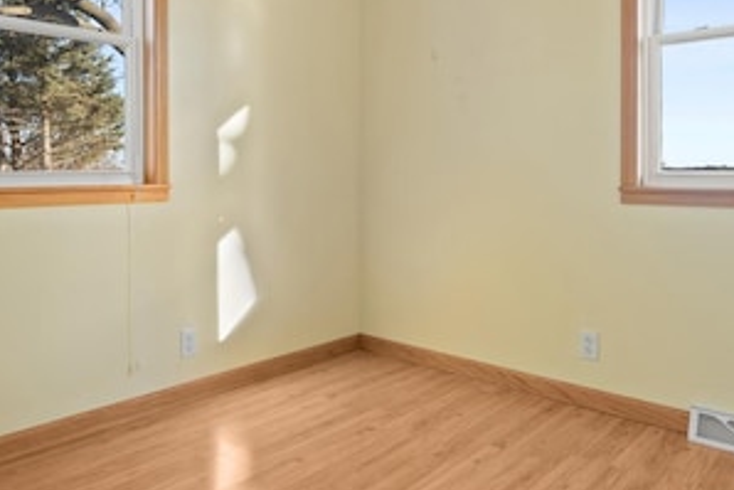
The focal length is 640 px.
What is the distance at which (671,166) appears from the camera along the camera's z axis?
110 inches

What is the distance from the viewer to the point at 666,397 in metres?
2.81

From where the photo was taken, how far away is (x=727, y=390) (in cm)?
265

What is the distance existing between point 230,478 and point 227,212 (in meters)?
1.32

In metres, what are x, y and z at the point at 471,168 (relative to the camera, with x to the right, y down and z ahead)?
(0.55, -0.42, 3.36)

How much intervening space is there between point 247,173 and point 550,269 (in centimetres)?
158

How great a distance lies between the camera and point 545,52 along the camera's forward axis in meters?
3.01

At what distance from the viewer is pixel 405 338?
3.77 meters

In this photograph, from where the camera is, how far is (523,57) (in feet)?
10.1

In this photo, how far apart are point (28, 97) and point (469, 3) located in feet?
7.09

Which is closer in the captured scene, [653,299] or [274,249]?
[653,299]

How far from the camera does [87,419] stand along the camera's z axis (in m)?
2.70

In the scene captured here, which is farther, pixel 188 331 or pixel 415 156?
pixel 415 156

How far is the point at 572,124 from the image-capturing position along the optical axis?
9.72 feet

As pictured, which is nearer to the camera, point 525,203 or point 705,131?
point 705,131

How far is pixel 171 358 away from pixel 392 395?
107cm

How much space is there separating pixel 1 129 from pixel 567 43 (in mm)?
2476

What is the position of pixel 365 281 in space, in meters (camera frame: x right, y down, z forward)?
(-0.01, 0.21, 3.95)

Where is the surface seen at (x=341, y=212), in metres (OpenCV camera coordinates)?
(-0.16, -0.21, 3.81)

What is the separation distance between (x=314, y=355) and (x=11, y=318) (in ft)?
5.48

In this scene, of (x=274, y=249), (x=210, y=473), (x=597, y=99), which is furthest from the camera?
(x=274, y=249)

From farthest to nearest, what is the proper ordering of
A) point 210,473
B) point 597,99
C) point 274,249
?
1. point 274,249
2. point 597,99
3. point 210,473

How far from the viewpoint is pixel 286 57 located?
3388 mm
